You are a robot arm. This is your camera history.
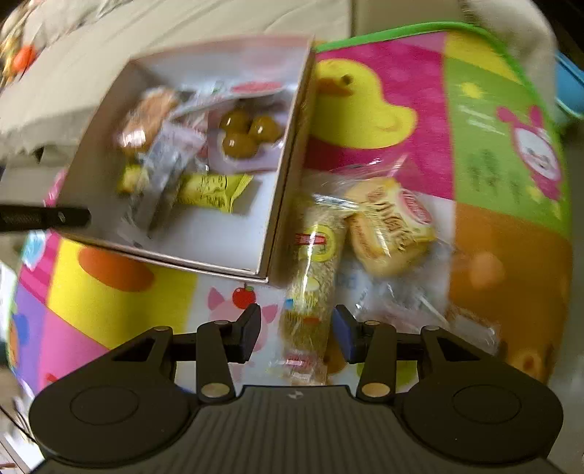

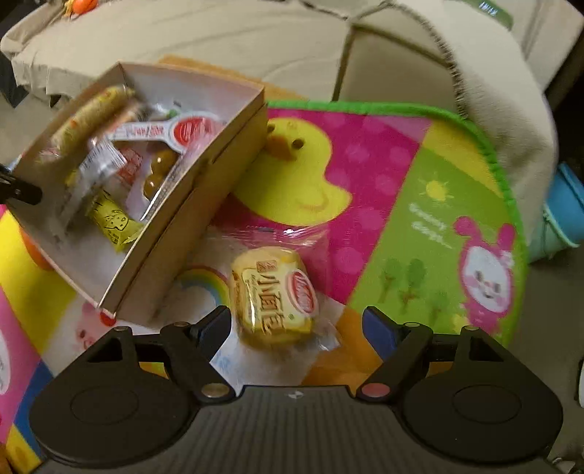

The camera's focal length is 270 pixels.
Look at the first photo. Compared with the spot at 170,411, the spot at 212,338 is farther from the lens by 3.2 cm.
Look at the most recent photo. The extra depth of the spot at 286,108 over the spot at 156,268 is 8.7 cm.
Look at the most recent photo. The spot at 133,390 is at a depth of 4.8 cm.
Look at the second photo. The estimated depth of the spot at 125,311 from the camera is 13.8 cm.
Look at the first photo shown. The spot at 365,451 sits 3.8 cm from the camera.
